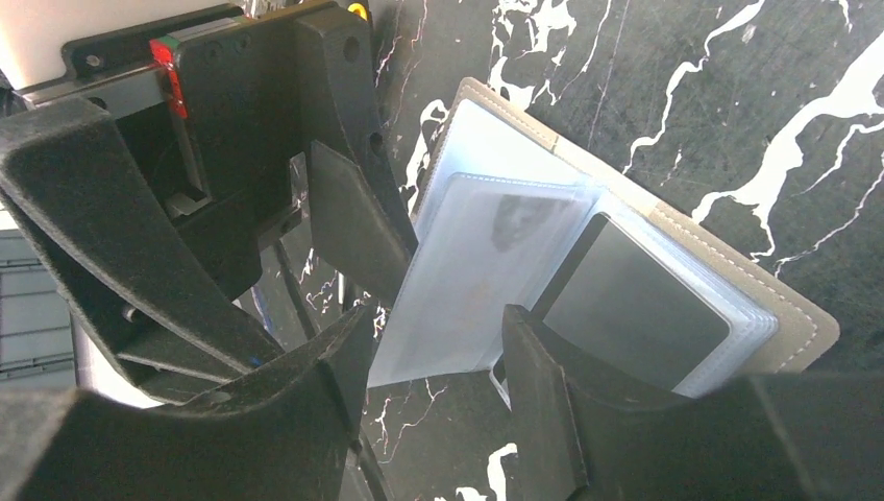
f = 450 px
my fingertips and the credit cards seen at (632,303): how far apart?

approx 2.5 in

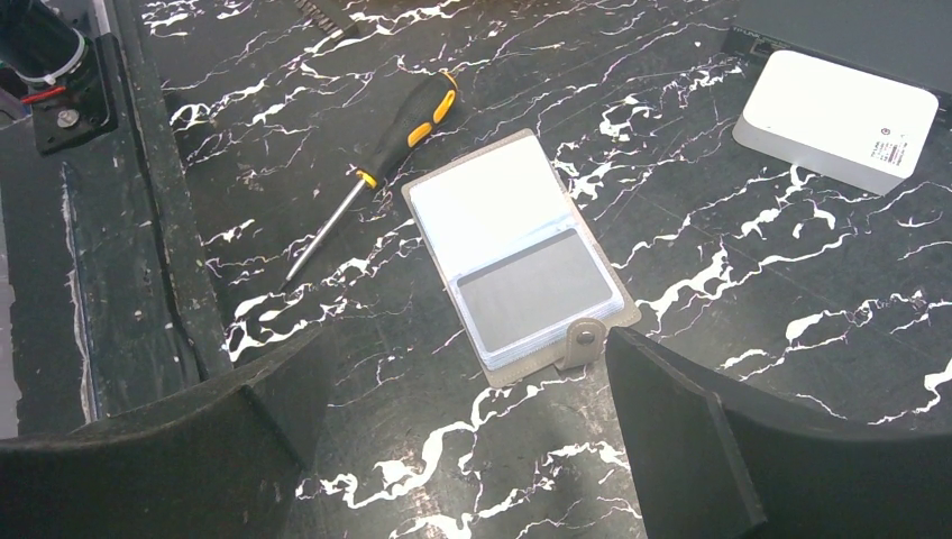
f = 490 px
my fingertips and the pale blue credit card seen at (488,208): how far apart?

approx 7.5 in

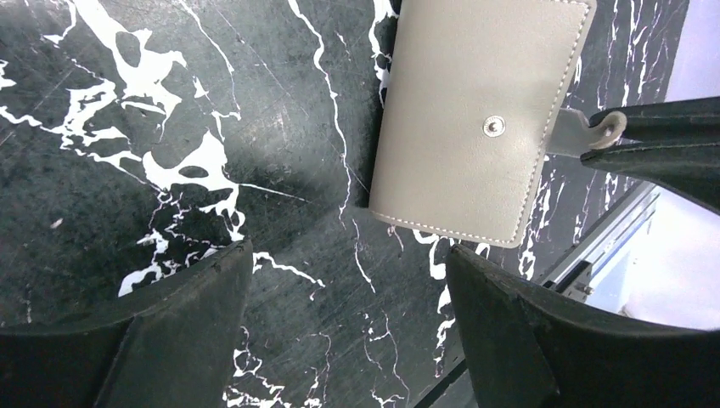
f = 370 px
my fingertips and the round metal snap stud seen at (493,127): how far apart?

approx 3.1 in

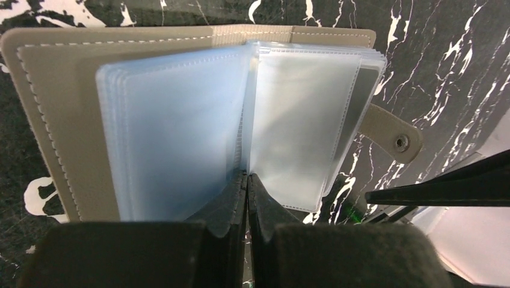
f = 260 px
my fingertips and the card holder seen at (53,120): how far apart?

approx 3.7 in

